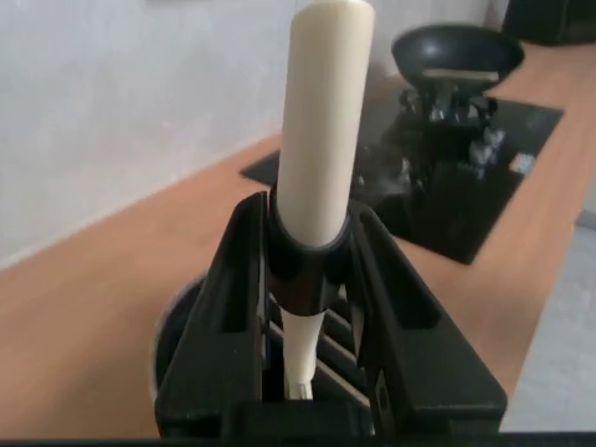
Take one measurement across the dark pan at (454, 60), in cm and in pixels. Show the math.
Real span ≈ 26.7 cm
Edges: (395, 60), (522, 60)
Span in the image = 522 − 395 = 127 px
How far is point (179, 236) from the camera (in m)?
0.579
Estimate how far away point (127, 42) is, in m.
0.564
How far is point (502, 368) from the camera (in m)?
0.404
